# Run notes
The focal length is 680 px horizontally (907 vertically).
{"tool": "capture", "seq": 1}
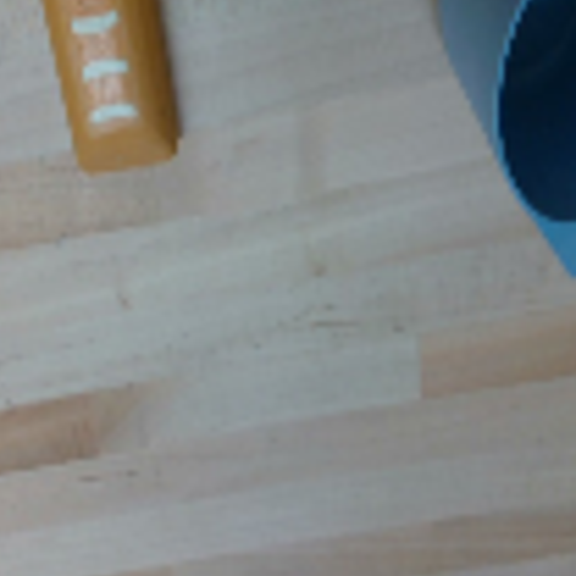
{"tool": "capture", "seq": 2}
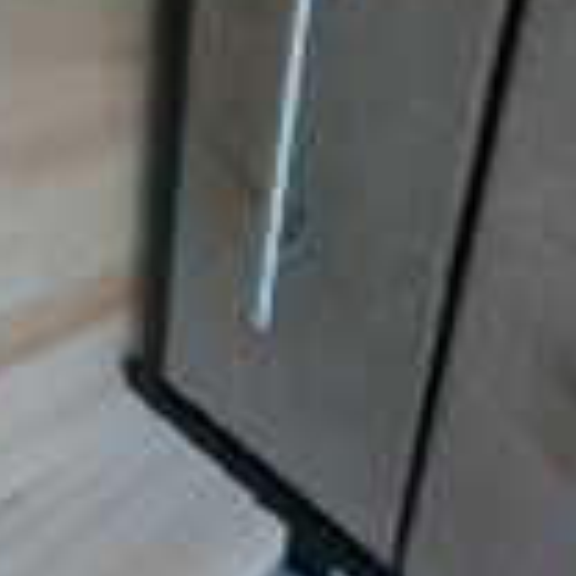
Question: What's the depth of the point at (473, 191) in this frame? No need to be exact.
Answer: It's 374 mm away.

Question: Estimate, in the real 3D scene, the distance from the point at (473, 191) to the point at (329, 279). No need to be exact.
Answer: Around 98 mm.

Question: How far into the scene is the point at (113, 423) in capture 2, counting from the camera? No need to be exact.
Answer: Maybe 527 mm.

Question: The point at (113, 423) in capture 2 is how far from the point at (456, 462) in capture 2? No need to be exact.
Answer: The distance is about 261 mm.

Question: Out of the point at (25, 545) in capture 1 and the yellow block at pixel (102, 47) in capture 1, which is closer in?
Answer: That's the yellow block at pixel (102, 47) in capture 1.

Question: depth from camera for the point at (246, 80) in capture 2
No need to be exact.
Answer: Estimated at 425 mm.

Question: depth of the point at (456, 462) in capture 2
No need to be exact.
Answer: 412 mm from the camera.

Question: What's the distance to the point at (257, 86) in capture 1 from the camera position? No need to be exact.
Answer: Maybe 326 mm.

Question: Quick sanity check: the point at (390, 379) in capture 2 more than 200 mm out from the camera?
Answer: yes

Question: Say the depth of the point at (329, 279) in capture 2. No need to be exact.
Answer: About 427 mm from the camera.

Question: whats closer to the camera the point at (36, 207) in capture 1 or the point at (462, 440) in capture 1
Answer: The point at (36, 207) in capture 1.

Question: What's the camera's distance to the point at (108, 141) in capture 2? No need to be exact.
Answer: About 453 mm from the camera.

